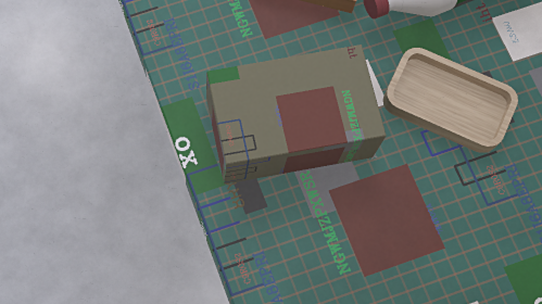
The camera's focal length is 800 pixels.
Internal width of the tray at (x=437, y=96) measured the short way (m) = 0.058 m
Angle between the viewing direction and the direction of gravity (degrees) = 20 degrees
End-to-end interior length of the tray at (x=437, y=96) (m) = 0.108 m
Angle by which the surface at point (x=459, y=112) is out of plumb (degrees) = 90 degrees
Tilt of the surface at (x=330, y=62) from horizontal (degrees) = 0 degrees
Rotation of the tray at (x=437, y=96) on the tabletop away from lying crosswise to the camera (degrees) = 25 degrees
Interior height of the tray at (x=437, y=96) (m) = 0.012 m
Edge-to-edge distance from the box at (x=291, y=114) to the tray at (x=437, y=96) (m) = 0.025 m
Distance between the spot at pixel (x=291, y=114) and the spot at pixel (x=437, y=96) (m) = 0.169 m
